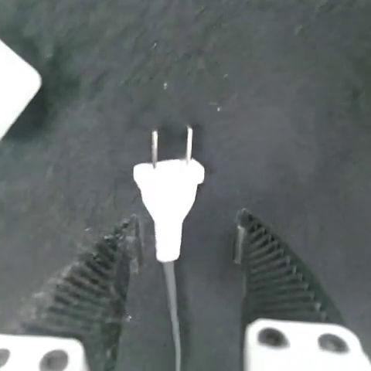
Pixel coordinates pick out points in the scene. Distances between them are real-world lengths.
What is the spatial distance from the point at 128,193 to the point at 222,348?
9.1 cm

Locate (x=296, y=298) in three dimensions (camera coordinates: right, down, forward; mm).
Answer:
(29, 29, 92)

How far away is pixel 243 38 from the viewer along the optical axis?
0.121 metres

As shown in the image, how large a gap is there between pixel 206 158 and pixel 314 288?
60mm

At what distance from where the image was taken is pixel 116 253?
0.107 metres

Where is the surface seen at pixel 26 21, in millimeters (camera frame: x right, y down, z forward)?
(-49, -51, 107)

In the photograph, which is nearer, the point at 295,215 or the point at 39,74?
the point at 39,74

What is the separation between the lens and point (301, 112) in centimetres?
13.5

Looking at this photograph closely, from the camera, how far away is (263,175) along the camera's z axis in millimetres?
142

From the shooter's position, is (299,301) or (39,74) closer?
(299,301)

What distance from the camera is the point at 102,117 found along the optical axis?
12.2 centimetres

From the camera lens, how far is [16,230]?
0.428ft

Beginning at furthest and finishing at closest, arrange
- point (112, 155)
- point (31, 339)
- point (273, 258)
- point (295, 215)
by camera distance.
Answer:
point (295, 215) > point (112, 155) > point (273, 258) > point (31, 339)

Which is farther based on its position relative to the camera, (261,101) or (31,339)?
(261,101)

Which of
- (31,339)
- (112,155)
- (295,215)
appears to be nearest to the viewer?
(31,339)

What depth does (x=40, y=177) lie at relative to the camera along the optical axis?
0.125 metres

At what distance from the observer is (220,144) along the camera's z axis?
0.438ft

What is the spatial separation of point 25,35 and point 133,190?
0.063m

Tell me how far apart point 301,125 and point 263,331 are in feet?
0.281

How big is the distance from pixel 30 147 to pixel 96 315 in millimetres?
65

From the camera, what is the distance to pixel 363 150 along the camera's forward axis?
146 mm

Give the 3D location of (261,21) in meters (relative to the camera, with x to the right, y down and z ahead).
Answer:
(0.026, -0.056, 0.120)
